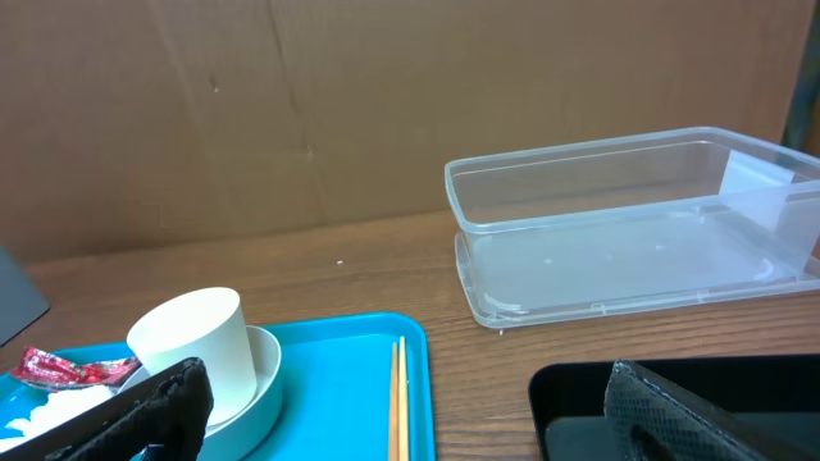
Would a gripper nudging the black tray at [764, 388] straight to the image's vertical midline push it left or right? Return JSON.
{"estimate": "left"}

Does the red wrapper at [46, 372] sit sideways between the small white cup at [177, 319] and the image's left edge? Return JSON.
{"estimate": "yes"}

Which side of the photo is the black tray at [764, 388] not on, right or left? Return JSON.
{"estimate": "left"}

Suppose the picture were reflected as in a mirror. Where would the red wrapper at [46, 372] sit relative to the gripper, left or right? Return JSON.
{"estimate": "right"}

